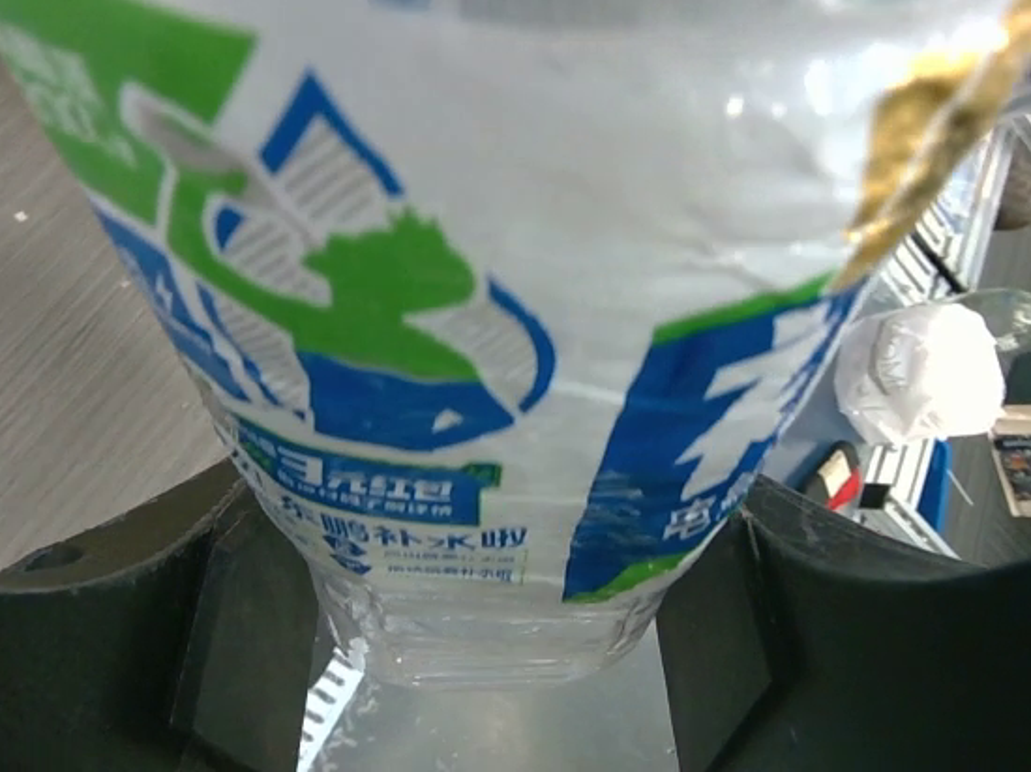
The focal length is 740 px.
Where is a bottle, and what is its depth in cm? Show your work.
Pixel: (1016, 317)
Endpoints: (1017, 289), (1017, 349)
Apparent span = 349 - 289 = 60 px
Actual span: about 6.1 cm
Depth = focal length * actual span / apparent span = 740 * 6.1 / 60 = 75.2 cm
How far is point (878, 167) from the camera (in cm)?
5.1
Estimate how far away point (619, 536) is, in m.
0.085
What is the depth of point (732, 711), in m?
0.088
